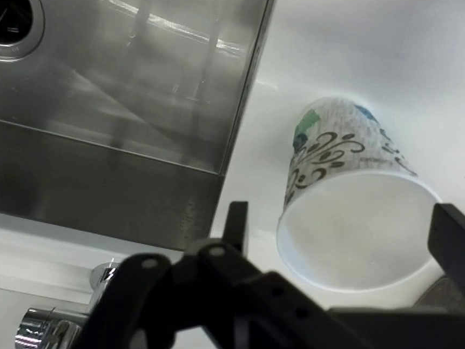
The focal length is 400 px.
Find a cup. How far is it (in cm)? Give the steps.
Pixel: (354, 258)
Endpoints: (346, 291), (376, 120)
Apparent size = √((376 − 346)² + (291 − 120)²) = 174 px
Physical size ≈ 10.3 cm
Distance from the camera = focal length × physical size / apparent size = 400 × 10.3 / 174 = 23.7 cm
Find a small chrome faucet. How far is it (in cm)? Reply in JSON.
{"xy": [52, 326], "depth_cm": 21.1}
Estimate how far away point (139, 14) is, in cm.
42.6
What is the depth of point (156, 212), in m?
0.45
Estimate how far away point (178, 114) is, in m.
0.49
